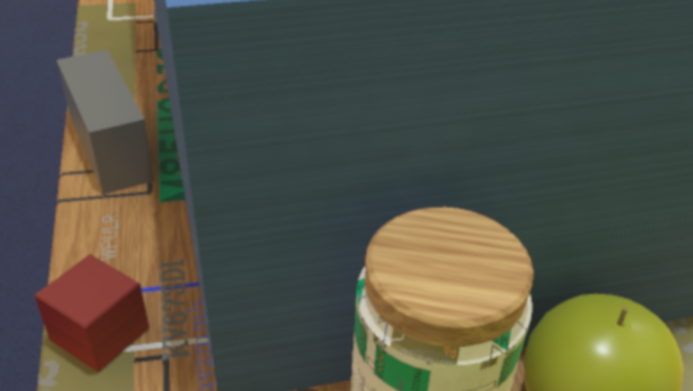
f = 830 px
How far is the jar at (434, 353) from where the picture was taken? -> Roughly 0.299 metres
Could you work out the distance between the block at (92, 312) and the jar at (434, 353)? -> Roughly 0.194 metres
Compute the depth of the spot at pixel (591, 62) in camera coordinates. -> Roughly 0.331 metres
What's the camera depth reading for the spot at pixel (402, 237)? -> Roughly 0.320 metres
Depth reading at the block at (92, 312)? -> Roughly 0.411 metres
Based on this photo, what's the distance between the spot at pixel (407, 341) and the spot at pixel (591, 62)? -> Roughly 0.133 metres
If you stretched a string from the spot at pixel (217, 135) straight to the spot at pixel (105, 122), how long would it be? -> Roughly 0.226 metres
